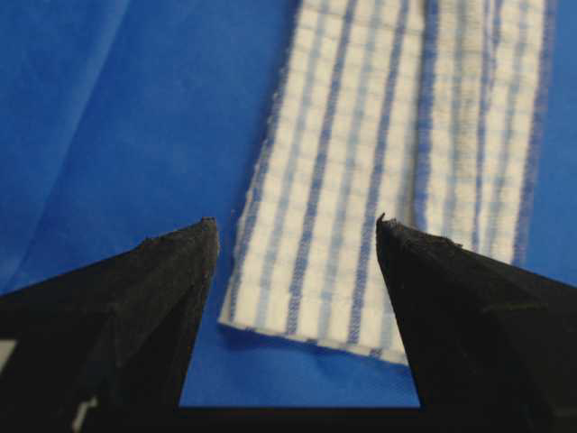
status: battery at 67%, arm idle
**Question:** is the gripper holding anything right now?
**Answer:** no, its two fingers are open and not gripping anything.

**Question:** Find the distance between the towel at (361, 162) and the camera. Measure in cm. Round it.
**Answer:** 28

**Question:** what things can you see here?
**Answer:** a striped cloth, a blue covering, two dark gripper fingers

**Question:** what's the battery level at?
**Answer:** the battery is at 67%.

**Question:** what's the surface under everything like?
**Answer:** it's a plain blue surface that looks like fabric.

